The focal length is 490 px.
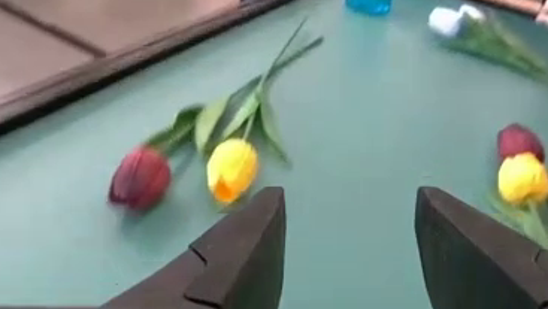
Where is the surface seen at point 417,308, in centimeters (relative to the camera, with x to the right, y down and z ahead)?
(8.3, 8.8, 27.7)

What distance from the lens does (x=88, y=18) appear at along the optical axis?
8.242ft

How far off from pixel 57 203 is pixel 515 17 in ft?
1.916

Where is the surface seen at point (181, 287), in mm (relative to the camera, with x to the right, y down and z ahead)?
(-12, 17, 64)

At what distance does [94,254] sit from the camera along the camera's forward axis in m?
0.292

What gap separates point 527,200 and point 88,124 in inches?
13.12

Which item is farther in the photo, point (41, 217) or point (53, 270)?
point (41, 217)

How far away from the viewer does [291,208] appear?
333mm

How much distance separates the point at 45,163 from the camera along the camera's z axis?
1.146 ft

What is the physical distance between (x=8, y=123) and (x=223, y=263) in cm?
35.4

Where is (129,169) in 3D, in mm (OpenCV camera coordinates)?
(-90, 9, 311)

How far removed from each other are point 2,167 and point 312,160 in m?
0.216

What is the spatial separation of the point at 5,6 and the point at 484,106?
2.689 m

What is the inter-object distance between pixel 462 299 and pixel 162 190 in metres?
0.260

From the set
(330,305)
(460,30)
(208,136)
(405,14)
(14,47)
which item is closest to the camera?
(330,305)

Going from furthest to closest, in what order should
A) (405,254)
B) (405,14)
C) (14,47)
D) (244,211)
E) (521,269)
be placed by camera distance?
(14,47) > (405,14) > (405,254) > (244,211) > (521,269)

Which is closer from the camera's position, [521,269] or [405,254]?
[521,269]

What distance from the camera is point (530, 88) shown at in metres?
0.495

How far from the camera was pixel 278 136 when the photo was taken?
39.6 centimetres

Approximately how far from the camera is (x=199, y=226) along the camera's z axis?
12.41 inches

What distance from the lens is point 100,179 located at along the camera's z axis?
342mm

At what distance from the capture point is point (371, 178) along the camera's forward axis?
0.364 meters

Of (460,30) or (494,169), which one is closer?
(494,169)
